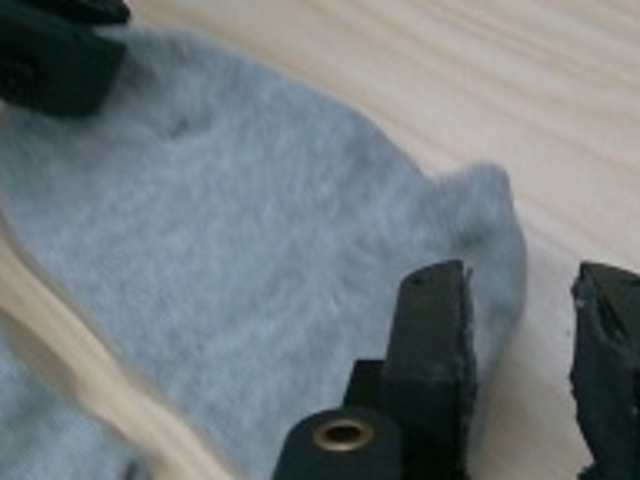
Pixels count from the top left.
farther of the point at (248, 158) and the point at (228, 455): the point at (248, 158)
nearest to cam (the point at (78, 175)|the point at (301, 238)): the point at (301, 238)
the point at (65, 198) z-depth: 0.198 m
